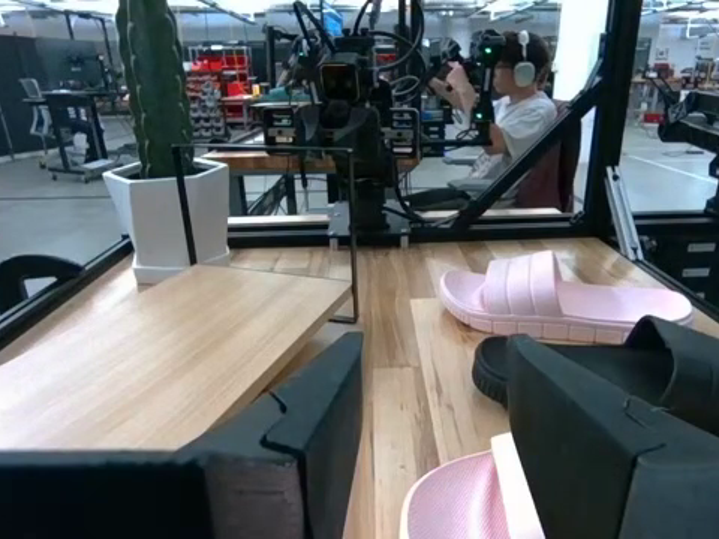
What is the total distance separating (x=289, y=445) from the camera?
6.1 centimetres

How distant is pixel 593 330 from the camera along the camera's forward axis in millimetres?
452

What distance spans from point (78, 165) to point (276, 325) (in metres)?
5.922

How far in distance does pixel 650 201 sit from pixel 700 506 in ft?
13.444

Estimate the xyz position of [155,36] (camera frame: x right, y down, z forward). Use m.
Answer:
(-0.233, -0.268, 0.576)

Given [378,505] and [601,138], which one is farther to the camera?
[601,138]

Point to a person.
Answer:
(516, 90)

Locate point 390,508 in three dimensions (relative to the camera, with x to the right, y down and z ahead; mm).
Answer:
(20, 150, 302)

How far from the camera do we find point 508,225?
0.779 metres

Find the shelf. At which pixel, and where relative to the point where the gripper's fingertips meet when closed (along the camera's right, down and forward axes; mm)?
(143, 345), offset (-198, 43, 309)

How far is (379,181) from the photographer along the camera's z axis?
2.463 feet

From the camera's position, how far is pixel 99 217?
4.244 meters

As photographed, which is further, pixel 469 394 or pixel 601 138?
pixel 601 138

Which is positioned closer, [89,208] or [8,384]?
[8,384]

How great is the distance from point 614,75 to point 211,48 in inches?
198.45

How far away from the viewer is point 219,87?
506.5 cm

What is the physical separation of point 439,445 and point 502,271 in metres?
0.215

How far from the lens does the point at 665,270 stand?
30.66 inches

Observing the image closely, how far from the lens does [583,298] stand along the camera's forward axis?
0.548 m
